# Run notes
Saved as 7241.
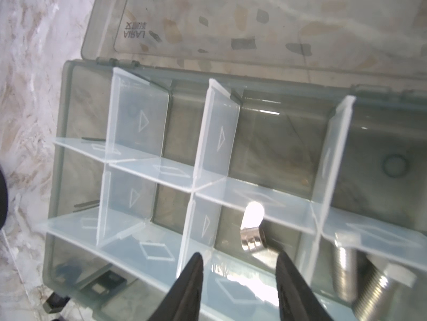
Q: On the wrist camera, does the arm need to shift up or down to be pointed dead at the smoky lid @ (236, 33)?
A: up
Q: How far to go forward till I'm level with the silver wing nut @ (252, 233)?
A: 1.6 inches
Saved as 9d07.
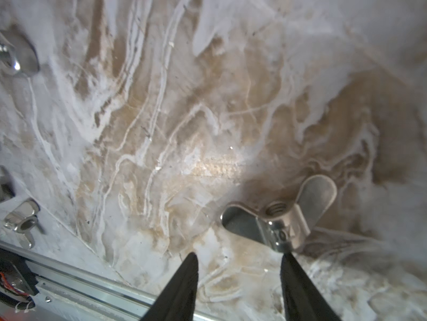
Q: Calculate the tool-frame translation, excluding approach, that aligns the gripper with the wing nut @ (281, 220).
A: right by 0.7 inches, up by 1.2 inches
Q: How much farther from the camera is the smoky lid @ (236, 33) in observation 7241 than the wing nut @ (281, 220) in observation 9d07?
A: 3.0 inches
